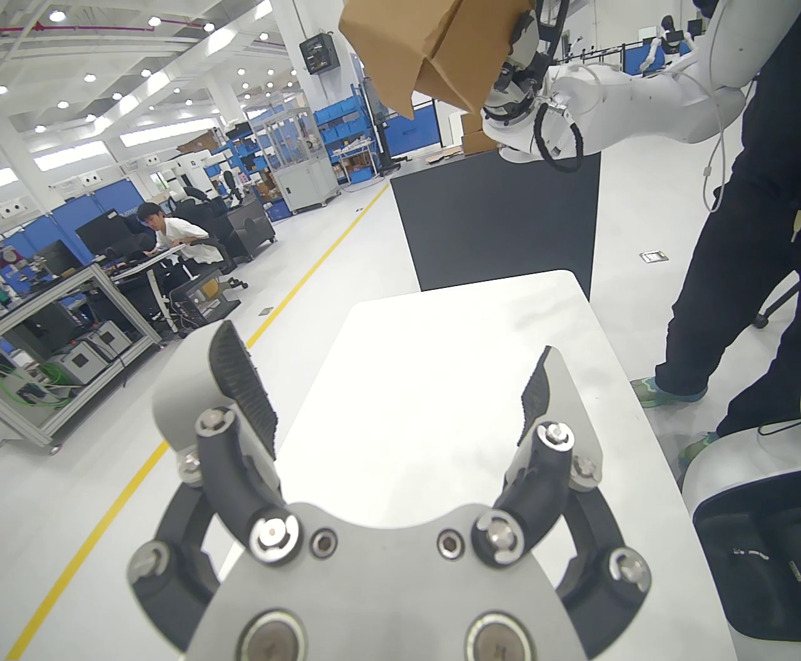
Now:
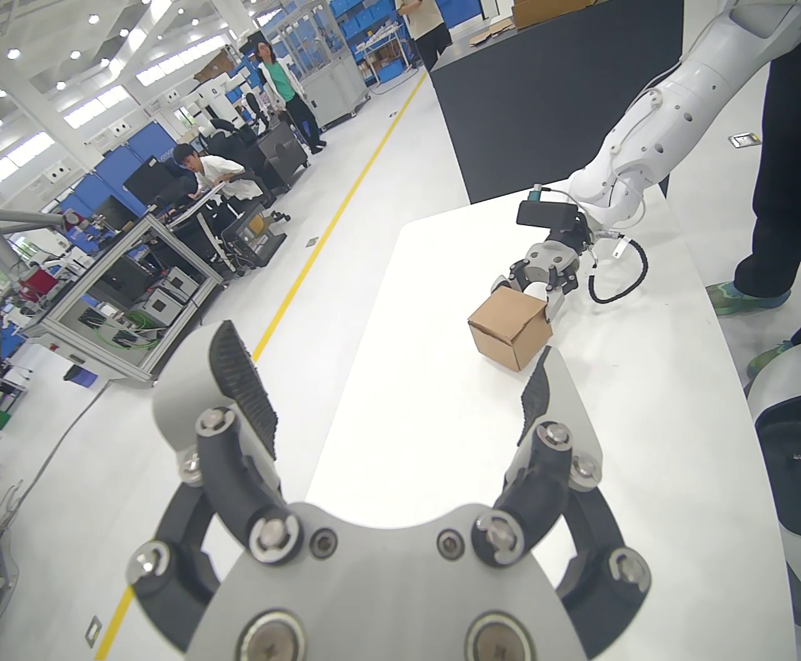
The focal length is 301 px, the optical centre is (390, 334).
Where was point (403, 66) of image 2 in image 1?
[372, 173]
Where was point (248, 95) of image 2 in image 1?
[226, 172]
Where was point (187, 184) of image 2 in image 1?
[144, 241]
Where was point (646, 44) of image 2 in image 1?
[570, 175]
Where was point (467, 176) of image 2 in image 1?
[419, 268]
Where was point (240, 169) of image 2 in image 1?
[204, 235]
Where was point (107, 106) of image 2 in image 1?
[82, 157]
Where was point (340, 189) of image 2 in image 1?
[301, 266]
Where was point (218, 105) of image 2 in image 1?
[194, 175]
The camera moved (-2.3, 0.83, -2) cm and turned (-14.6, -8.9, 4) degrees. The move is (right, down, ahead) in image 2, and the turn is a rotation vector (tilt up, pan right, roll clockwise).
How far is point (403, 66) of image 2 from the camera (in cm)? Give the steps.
Match in image 1: (372, 173)
Lens distortion: too large to triangulate
Estimated depth ≈ 496.7 cm
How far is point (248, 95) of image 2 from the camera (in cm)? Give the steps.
Match in image 1: (226, 172)
Lens distortion: too large to triangulate
Estimated depth ≈ 405.4 cm
